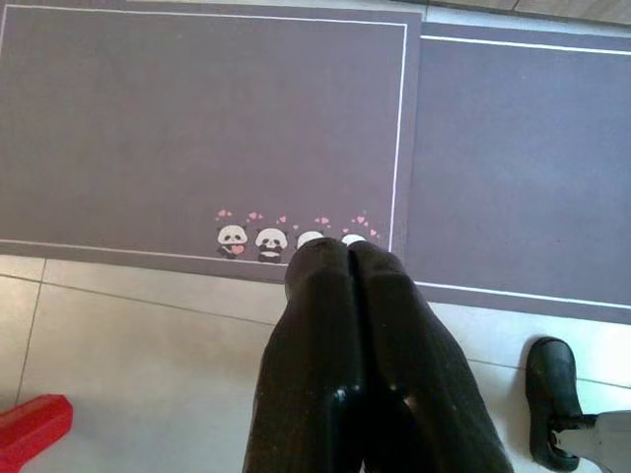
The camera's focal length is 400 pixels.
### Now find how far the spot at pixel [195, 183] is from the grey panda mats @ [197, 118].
Roughly 10.9 cm.

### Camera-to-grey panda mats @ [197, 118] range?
Roughly 66.2 cm.

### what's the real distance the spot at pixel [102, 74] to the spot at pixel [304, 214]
Roughly 42.3 cm.

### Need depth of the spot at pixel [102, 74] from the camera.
Roughly 67.7 cm.

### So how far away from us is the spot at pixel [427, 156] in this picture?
Roughly 64.4 cm.

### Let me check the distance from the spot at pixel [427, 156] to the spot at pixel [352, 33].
Roughly 24.0 cm.

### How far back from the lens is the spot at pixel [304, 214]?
Roughly 64.2 cm.

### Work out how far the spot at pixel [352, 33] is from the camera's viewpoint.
Roughly 66.0 cm.

